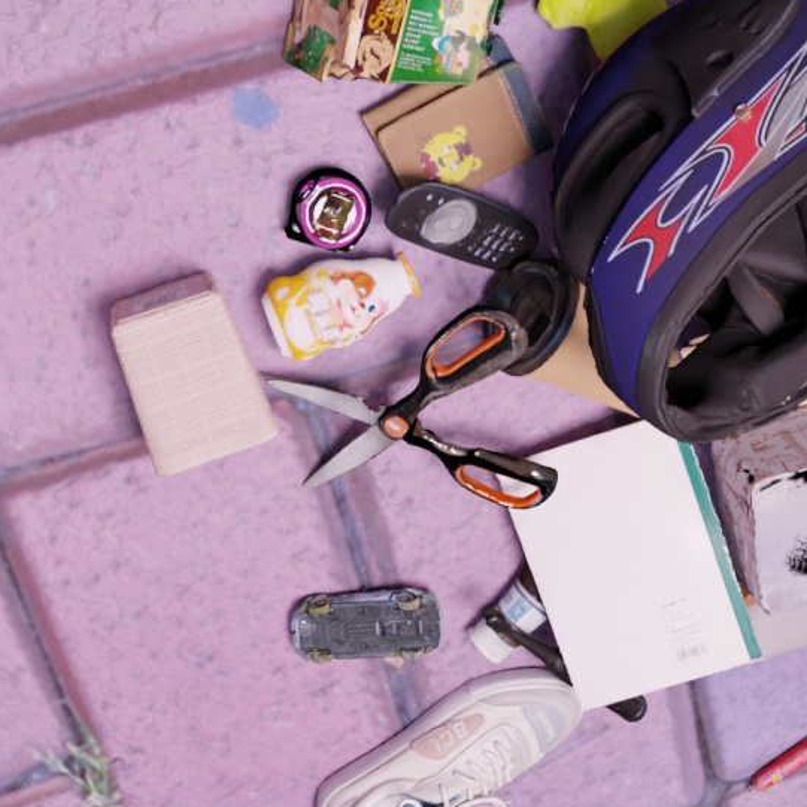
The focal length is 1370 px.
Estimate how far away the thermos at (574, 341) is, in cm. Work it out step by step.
Opposite edges: (496, 272), (632, 414)
Real size across the view ~ 14.6 cm
Size in pixels = sqrt((632 - 496)**2 + (414 - 272)**2) = 197 px
Depth = focal length * real size / size in pixels = 1370 * 14.6 / 197 = 101.5 cm
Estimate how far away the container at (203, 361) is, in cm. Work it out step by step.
Opposite edges: (160, 285), (220, 458)
Real size across the view ~ 12.8 cm
Size in pixels = sqrt((220 - 160)**2 + (458 - 285)**2) = 183 px
Depth = focal length * real size / size in pixels = 1370 * 12.8 / 183 = 95.8 cm
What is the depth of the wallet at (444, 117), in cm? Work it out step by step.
Opposite edges: (387, 165), (531, 85)
Real size across the view ~ 11.7 cm
Size in pixels = sqrt((531 - 387)**2 + (165 - 85)**2) = 165 px
Depth = focal length * real size / size in pixels = 1370 * 11.7 / 165 = 97.1 cm
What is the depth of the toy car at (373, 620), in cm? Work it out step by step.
Opposite edges: (288, 626), (440, 622)
Real size across the view ~ 12.0 cm
Size in pixels = sqrt((440 - 288)**2 + (626 - 622)**2) = 152 px
Depth = focal length * real size / size in pixels = 1370 * 12.0 / 152 = 108.2 cm
